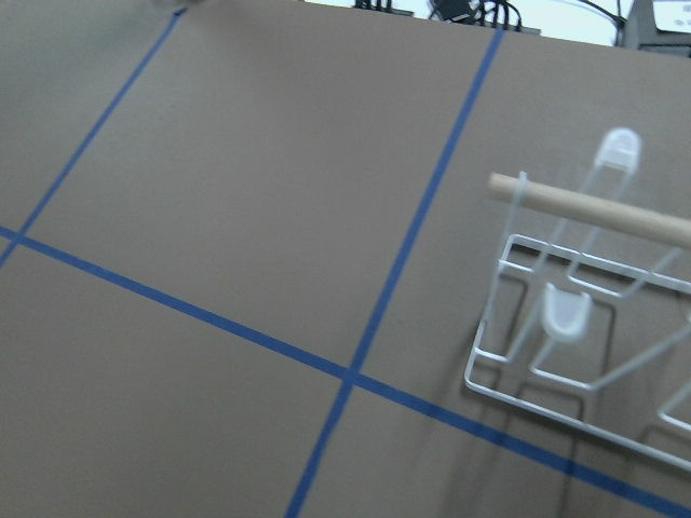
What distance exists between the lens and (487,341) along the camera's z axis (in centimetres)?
39.0

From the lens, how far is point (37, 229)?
20.90 inches

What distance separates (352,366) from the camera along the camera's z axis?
15.96 inches

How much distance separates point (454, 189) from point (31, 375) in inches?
16.63

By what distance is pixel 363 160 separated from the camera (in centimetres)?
49.4

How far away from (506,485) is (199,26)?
0.610 m

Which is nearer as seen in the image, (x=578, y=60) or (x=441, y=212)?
(x=441, y=212)

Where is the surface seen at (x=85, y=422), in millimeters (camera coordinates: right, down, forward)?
(-223, 141, 425)

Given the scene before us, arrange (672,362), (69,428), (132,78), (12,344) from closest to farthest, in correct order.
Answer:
(672,362)
(69,428)
(12,344)
(132,78)

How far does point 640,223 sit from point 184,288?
0.374 meters

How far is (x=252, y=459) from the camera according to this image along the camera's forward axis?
38.7 centimetres

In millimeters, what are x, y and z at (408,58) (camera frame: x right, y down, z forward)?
(67, -216, 542)

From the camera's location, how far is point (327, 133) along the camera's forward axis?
51.7 cm

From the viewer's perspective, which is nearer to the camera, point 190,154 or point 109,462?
point 109,462

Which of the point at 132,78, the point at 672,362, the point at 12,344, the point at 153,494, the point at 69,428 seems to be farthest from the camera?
the point at 132,78

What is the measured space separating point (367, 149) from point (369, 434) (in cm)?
27.1

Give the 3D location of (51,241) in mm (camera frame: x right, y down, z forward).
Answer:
(-309, -17, 521)

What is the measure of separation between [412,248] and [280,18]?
35.7 cm

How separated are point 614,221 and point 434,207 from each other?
0.227 metres

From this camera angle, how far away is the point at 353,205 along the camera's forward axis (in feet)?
1.551

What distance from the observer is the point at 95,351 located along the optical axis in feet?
1.489

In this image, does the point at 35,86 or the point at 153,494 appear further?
the point at 35,86

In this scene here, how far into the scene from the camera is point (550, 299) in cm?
24.2
